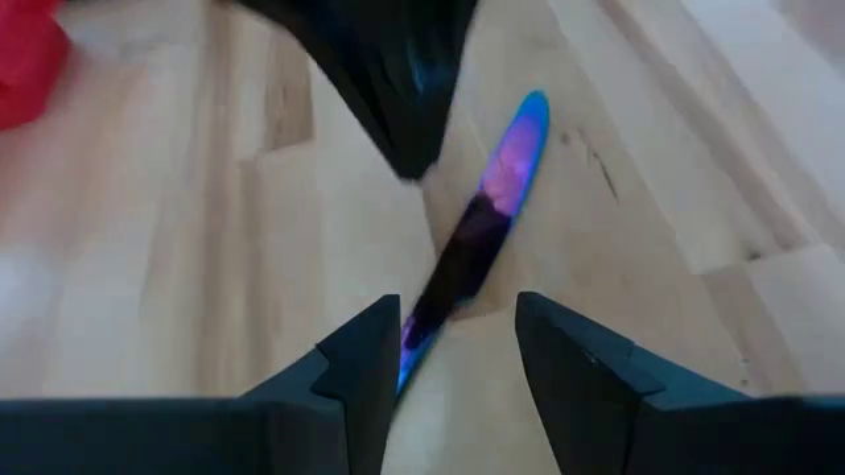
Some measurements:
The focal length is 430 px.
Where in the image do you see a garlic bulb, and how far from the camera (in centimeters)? Not in the image.
Find the left/right offset of the iridescent purple-blue metal knife located at (495, 198) relative to the tips of the gripper. Give it in centimeters. Number only. Use signs: + is right. +1.8
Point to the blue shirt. Blue shirt not visible.
